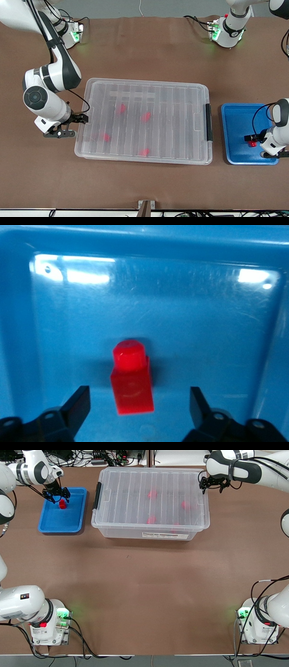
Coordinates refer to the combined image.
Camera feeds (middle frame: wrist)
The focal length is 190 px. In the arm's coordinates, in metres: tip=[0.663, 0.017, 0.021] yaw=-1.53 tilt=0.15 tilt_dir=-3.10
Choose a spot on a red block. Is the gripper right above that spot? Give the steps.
Red block: pixel (132, 379)
Spot straight below the gripper: (139, 399)
Offset right in the image ~ -0.004 m
Offset up in the image ~ 0.025 m
Image right, in the arm's axes = (cos(yaw), sin(yaw)) = (cos(-1.53), sin(-1.53)) = (0.041, -0.999)
Image up, in the arm's axes = (-sin(yaw), cos(yaw)) = (0.999, 0.041)
Move = offset right * image right + offset up * image up = -0.004 * (0.041, -0.999) + 0.025 * (0.999, 0.041) = (0.025, 0.005) m
Target = tip + move = (0.663, 0.017) + (0.025, 0.005) = (0.688, 0.022) m
Distance to move = sqrt(0.025**2 + 0.005**2) = 0.025 m
Lined up (within 0.02 m)? 0.025 >= 0.02, so no
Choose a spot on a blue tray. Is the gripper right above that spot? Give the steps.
Blue tray: pixel (212, 332)
Spot straight below the gripper: (139, 399)
Offset right in the image ~ 0.066 m
Offset up in the image ~ 0.055 m
Image right, in the arm's axes = (cos(yaw), sin(yaw)) = (cos(-1.53), sin(-1.53)) = (0.041, -0.999)
Image up, in the arm's axes = (-sin(yaw), cos(yaw)) = (0.999, 0.041)
Move = offset right * image right + offset up * image up = 0.066 * (0.041, -0.999) + 0.055 * (0.999, 0.041) = (0.058, -0.064) m
Target = tip + move = (0.663, 0.017) + (0.058, -0.064) = (0.721, -0.047) m
Distance to move = sqrt(0.058**2 + (-0.064)**2) = 0.086 m
Lined up (within 0.02 m)? 0.086 >= 0.02, so no
